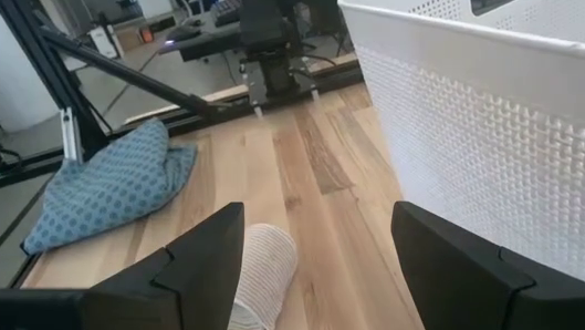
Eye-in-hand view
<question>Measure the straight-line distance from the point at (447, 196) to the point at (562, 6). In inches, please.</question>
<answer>8 in</answer>
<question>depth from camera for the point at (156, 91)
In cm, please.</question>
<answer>62 cm</answer>
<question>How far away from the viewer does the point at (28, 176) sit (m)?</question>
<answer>0.67 m</answer>
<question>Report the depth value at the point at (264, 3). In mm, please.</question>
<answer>558 mm</answer>
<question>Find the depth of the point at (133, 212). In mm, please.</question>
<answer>449 mm</answer>
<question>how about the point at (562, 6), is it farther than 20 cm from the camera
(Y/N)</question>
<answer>Y</answer>
